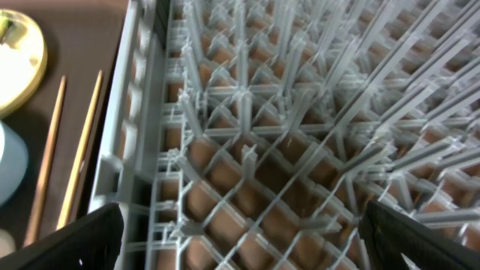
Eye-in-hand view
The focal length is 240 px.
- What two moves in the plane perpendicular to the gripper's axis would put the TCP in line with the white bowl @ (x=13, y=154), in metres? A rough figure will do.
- Aligning the claw with the white bowl @ (x=13, y=154) in gripper coordinates takes 0.24 m to the left and 0.05 m down.
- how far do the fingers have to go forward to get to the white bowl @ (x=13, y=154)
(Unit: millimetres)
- Only counting the approach direction, the white bowl @ (x=13, y=154) is forward of the fingertip plane by 150 mm.
